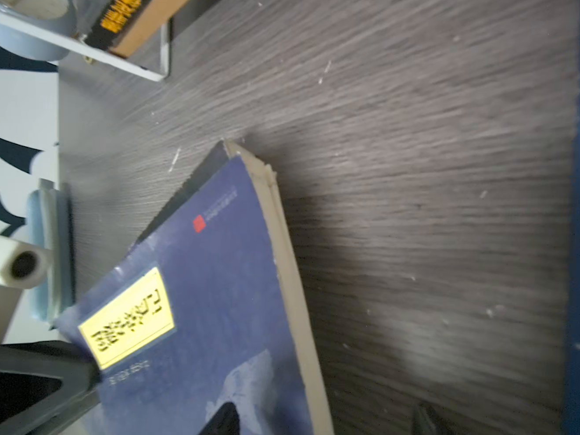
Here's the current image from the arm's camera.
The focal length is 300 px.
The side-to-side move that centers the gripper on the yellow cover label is 11.0 centimeters to the left.
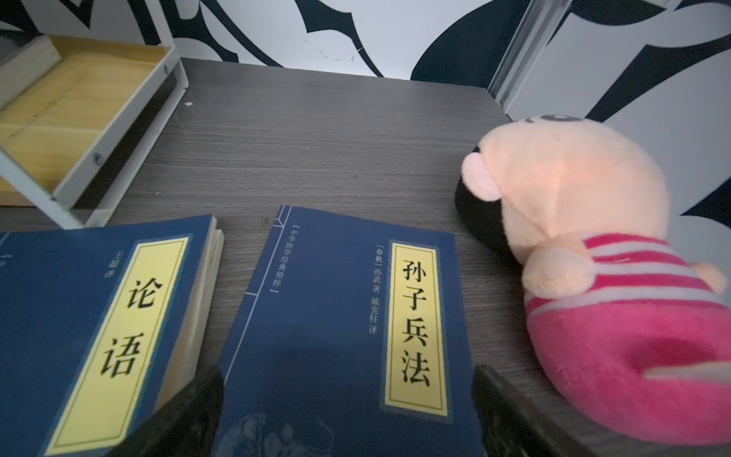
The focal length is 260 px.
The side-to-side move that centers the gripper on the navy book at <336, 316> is 0.6 centimeters to the left.
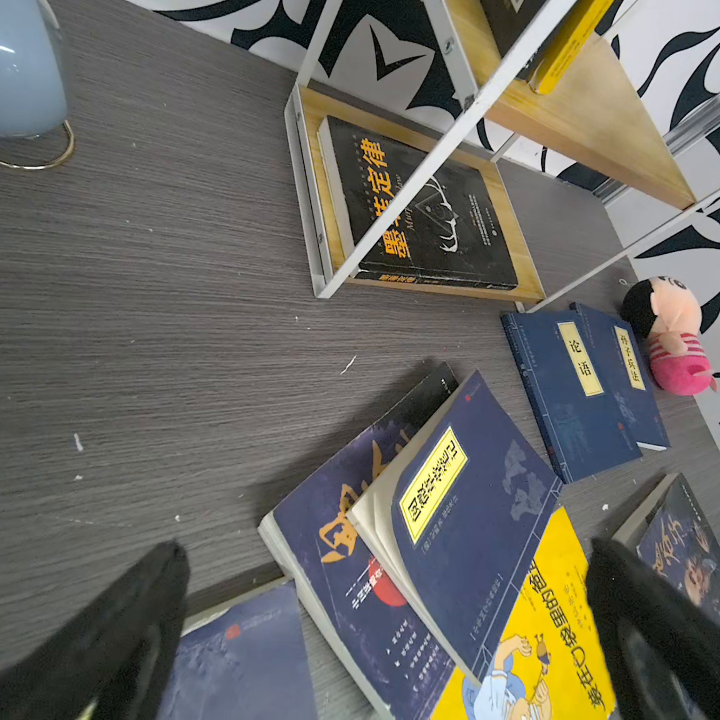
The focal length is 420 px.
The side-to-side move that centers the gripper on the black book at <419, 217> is 3.8 centimeters to the right.
